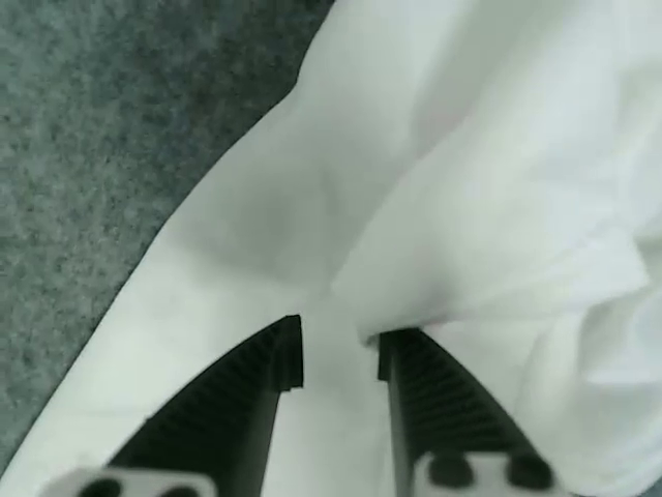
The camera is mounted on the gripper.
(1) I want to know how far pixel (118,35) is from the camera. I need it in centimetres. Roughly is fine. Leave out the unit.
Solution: 14
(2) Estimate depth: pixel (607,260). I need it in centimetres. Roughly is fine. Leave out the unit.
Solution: 13
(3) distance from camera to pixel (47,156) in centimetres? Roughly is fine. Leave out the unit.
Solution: 15
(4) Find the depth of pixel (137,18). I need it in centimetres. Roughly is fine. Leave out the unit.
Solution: 14
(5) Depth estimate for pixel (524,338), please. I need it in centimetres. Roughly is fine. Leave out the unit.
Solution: 14
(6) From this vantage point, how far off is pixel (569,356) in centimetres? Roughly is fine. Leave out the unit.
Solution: 14
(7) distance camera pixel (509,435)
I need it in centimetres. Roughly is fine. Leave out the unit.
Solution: 9
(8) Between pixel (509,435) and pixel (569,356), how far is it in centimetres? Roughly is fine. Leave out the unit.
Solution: 7
